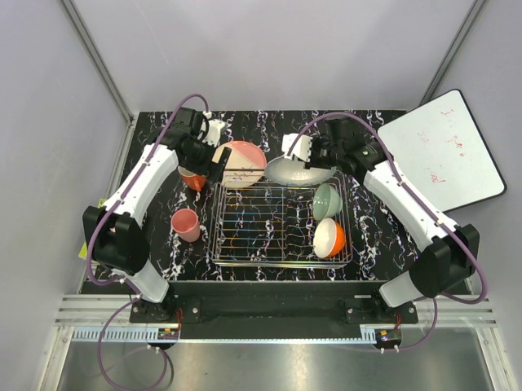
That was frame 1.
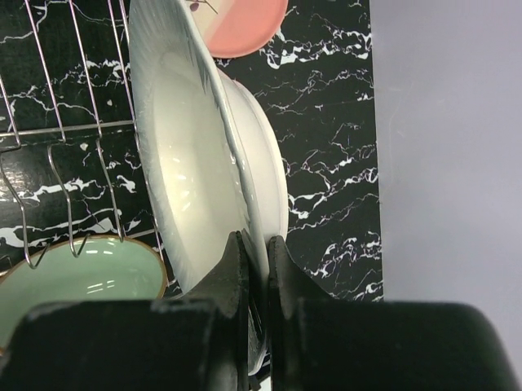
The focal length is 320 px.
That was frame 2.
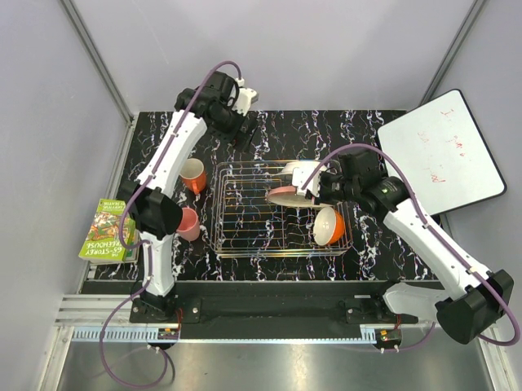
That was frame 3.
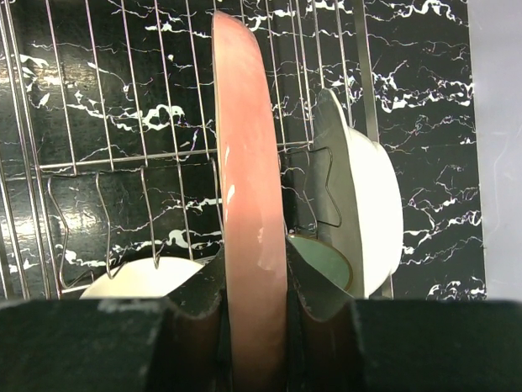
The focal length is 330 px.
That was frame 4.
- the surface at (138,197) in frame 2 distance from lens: 336 millimeters
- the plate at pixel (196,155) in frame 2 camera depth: 220 millimeters
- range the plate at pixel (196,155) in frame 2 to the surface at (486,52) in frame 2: 400 millimeters
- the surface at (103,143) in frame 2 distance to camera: 310 millimeters
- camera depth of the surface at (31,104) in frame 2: 273 millimeters
